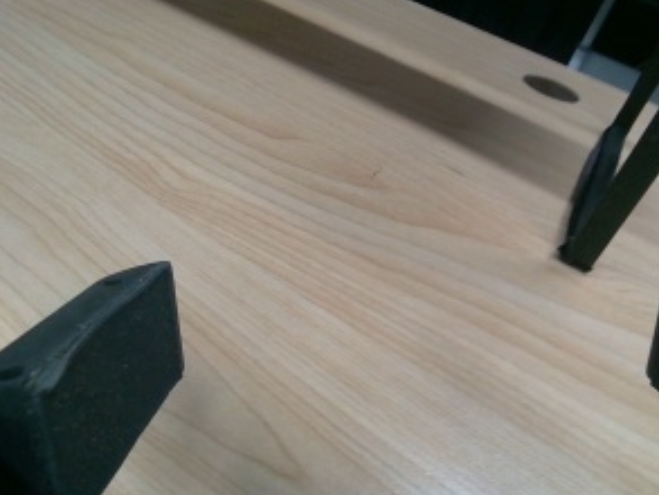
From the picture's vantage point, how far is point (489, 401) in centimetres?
15.5

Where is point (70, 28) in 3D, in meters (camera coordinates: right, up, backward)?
(-0.145, 0.124, -0.286)

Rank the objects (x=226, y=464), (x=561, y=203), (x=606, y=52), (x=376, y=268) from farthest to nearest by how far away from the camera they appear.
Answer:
(x=606, y=52) → (x=561, y=203) → (x=376, y=268) → (x=226, y=464)

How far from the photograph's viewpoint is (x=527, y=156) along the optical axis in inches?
11.32

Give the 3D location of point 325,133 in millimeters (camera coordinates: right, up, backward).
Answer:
(-2, 60, -258)

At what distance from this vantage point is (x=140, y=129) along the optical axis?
227 millimetres

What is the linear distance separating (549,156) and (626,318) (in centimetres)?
13.1

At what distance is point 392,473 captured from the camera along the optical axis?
0.133 meters

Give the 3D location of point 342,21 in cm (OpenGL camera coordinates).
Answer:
(1.2, 18.3, -39.4)

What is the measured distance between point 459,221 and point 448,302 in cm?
5.4

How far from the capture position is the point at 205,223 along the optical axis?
0.624ft

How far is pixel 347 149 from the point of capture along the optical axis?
0.824 ft

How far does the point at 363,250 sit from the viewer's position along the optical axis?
0.643 ft

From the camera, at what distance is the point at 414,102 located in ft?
1.021

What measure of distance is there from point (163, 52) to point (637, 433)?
295 millimetres

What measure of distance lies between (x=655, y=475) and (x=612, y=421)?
1.9 centimetres

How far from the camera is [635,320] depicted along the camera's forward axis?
0.197m

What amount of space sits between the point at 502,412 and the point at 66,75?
24.8 centimetres

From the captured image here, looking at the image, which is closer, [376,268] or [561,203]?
[376,268]

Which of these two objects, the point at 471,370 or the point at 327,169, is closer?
the point at 471,370

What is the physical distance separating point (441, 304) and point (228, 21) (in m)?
0.264

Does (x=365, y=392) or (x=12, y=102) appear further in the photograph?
(x=12, y=102)

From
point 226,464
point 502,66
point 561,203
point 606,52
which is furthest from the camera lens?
point 606,52
